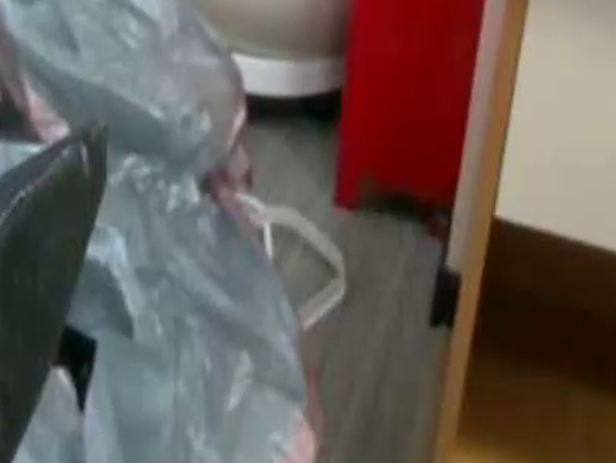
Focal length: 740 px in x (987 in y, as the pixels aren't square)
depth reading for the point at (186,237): 73.6cm
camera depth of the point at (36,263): 10.2cm
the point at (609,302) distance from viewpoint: 79.1cm
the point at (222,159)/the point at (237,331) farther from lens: The point at (222,159)
